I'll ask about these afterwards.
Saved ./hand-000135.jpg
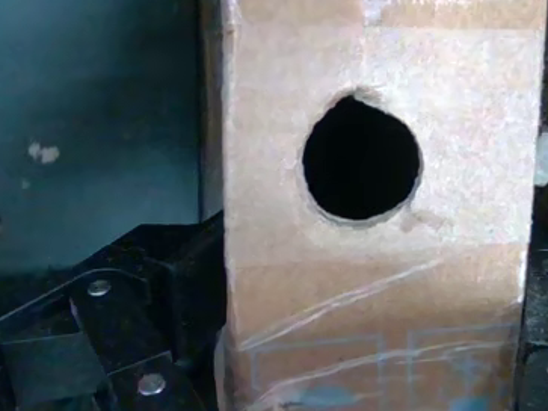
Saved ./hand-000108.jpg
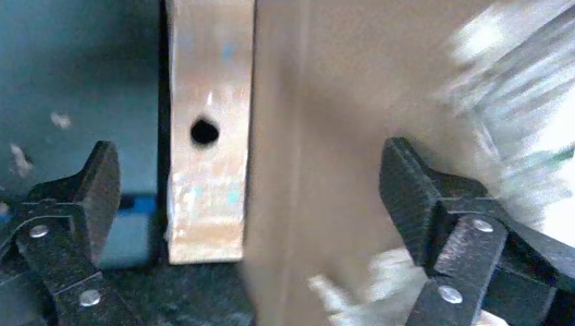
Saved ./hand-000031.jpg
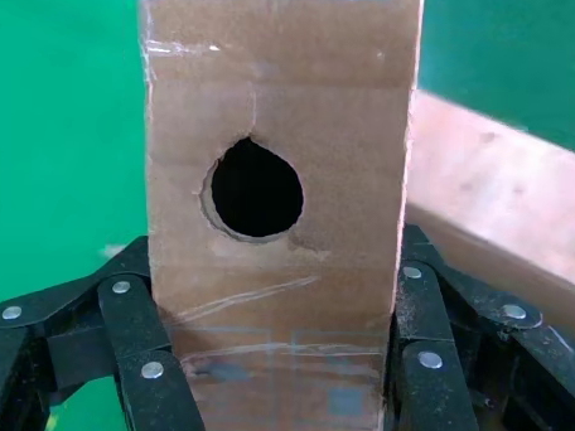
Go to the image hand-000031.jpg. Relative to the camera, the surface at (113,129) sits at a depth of 0.569 meters.
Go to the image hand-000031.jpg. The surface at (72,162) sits 0.566 meters from the camera.
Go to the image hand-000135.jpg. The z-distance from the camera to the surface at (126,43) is 0.259 meters.
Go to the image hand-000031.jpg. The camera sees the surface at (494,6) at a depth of 0.584 meters.
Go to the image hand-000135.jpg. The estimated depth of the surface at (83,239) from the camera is 0.282 meters.
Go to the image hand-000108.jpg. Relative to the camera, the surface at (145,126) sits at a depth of 0.302 meters.
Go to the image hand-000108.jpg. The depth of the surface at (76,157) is 0.293 meters.
